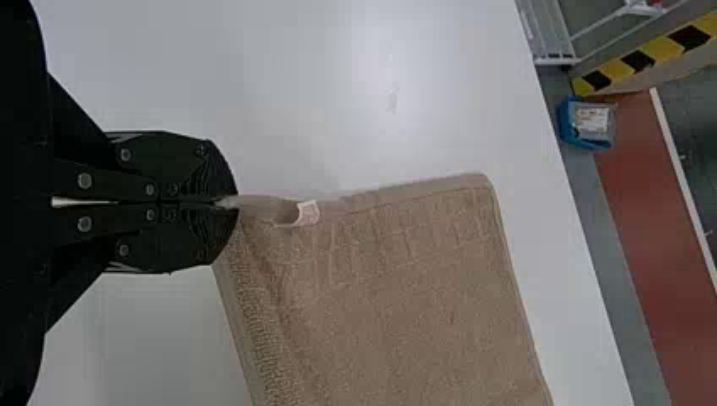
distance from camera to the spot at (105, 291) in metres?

0.242 meters

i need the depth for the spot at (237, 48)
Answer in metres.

0.316 meters

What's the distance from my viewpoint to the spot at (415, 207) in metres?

0.357 meters

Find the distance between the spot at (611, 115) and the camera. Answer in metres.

1.778 meters

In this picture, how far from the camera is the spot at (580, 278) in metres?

0.442 meters

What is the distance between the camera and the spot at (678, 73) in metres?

2.042 meters

